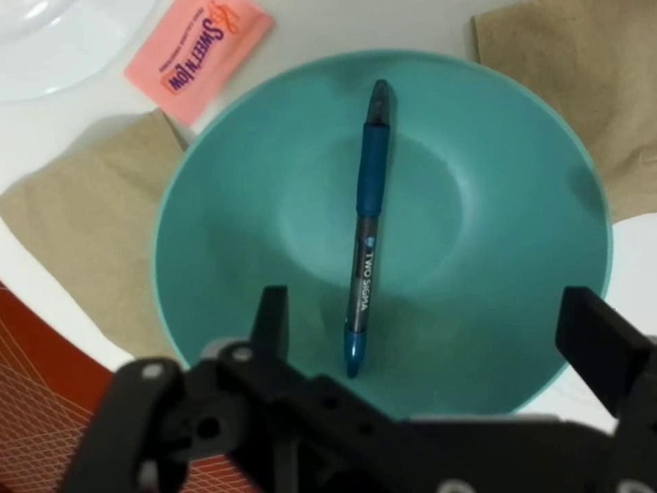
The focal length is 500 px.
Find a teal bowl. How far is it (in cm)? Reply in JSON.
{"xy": [495, 237], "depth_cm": 23.5}
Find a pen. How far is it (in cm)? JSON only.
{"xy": [376, 127], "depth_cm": 20.2}
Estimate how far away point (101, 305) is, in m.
0.26
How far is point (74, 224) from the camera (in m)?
0.24
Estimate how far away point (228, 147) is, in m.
0.18
